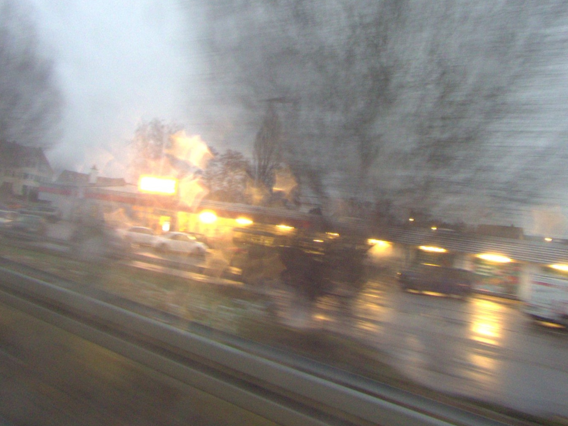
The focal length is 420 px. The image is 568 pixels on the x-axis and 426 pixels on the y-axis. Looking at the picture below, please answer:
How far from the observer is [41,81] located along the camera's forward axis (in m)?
12.6

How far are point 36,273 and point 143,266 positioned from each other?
441 centimetres

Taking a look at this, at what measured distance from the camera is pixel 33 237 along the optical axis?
71.5ft

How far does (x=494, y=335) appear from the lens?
52.0 ft

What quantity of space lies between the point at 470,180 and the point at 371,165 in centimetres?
114

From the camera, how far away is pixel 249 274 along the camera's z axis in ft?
28.4

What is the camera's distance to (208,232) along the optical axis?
157 feet

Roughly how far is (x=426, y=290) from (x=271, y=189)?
2.51 meters

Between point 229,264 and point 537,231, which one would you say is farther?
point 229,264

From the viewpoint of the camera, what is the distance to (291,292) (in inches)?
341

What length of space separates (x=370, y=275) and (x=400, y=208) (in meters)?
1.08

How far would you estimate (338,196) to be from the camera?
5269 millimetres

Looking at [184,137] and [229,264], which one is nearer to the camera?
[184,137]

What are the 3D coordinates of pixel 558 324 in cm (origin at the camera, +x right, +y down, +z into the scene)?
(1350, 527, 2020)

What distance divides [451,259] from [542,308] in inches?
736

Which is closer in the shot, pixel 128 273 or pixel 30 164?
pixel 30 164

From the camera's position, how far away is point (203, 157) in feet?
16.8

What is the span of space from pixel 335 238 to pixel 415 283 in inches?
56.7

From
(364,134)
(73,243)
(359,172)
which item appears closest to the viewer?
(364,134)

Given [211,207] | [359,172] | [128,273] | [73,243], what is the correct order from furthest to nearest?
[211,207], [73,243], [128,273], [359,172]

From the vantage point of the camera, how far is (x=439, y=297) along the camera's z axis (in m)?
5.63

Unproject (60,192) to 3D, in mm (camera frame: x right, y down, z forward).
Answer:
(-31720, -2804, 59336)

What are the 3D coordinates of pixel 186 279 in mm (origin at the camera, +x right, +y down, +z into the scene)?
(-4282, 2815, 18385)
